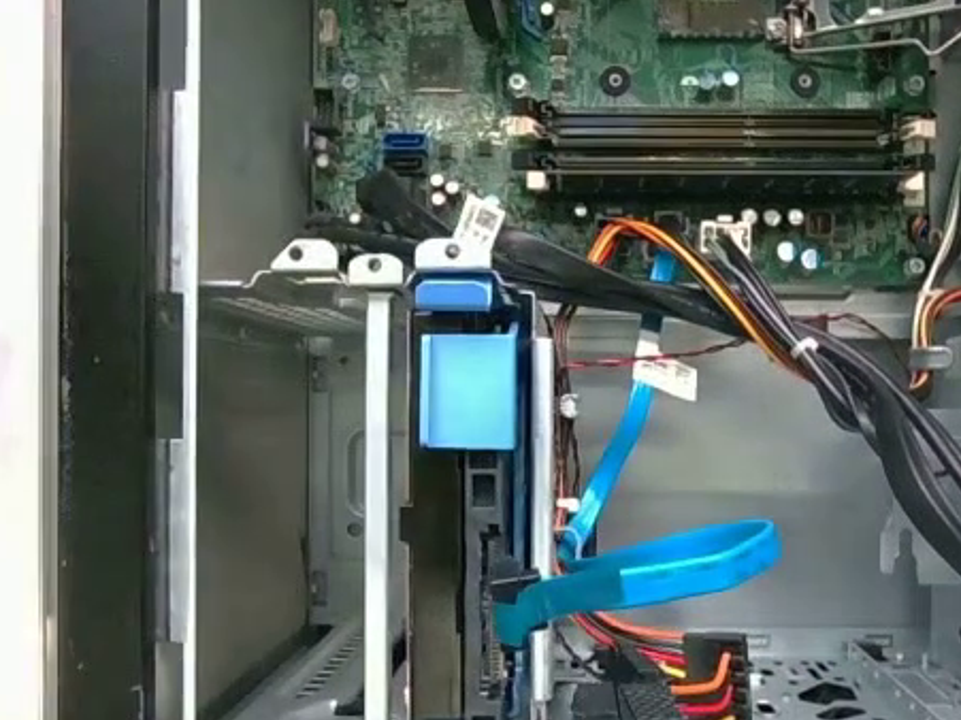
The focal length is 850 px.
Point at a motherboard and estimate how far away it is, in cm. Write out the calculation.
Location: (552, 45)
Edge pixels: (316, 85), (932, 85)
Apparent size = 932 - 316 = 616 px
True size ~ 24.3 cm
Depth = focal length * true size / apparent size = 850 * 24.3 / 616 = 33.5 cm
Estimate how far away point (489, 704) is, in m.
0.198
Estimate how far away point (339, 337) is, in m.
0.347
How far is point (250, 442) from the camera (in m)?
0.281
